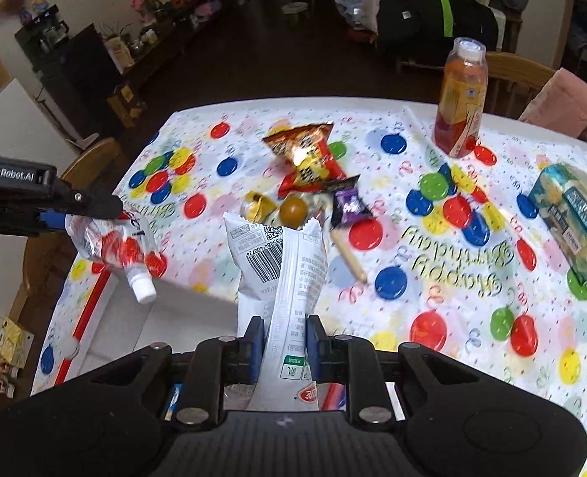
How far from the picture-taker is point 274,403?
119 mm

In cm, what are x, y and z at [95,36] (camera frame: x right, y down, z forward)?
(-142.9, -150.6, 157.6)

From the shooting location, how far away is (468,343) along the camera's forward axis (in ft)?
0.964

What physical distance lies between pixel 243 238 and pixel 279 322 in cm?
4.9

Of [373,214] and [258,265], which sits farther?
[373,214]

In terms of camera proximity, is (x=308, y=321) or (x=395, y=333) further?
(x=395, y=333)

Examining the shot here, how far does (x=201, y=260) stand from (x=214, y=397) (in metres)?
0.374

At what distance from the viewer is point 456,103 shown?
0.355 metres

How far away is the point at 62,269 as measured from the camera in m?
0.583

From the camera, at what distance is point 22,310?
4.461 ft

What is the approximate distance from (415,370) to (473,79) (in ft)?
1.312

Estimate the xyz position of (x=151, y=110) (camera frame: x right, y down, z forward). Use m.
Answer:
(-1.107, -1.015, 2.118)

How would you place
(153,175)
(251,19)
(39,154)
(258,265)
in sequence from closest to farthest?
(258,265) < (153,175) < (39,154) < (251,19)

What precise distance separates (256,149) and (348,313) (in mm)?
321

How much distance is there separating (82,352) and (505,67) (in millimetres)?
1009

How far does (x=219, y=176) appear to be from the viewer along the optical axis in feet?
1.640

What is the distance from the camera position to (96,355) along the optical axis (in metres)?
0.299

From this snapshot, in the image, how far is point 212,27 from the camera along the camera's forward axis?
3018 mm

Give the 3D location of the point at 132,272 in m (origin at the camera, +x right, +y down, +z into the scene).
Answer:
(-0.113, 0.023, 0.198)

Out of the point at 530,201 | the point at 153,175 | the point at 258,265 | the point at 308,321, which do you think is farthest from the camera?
the point at 153,175

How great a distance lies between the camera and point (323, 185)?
0.428m

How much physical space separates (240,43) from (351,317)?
2.936 m

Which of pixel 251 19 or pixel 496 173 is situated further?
pixel 251 19
